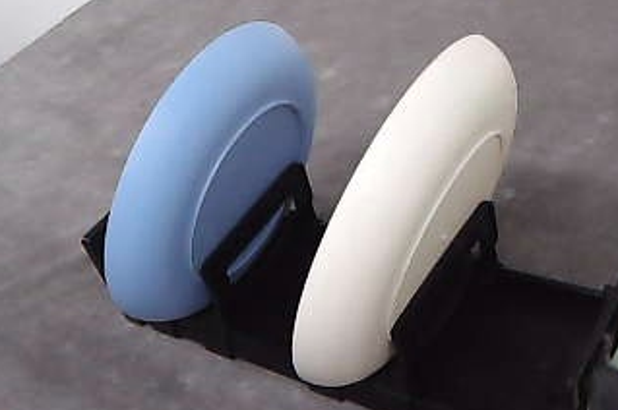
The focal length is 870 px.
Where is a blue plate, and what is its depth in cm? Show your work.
Location: (231, 122)
Edge pixels: (115, 301), (293, 41)
Apparent size = √((293 − 115)² + (301 − 41)²) = 315 px
Physical size ≈ 18.5 cm
Distance = focal length × physical size ÷ apparent size = 870 × 18.5 ÷ 315 = 51.1 cm
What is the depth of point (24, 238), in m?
0.729
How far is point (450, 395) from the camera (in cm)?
48.0
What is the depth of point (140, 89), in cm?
87.0
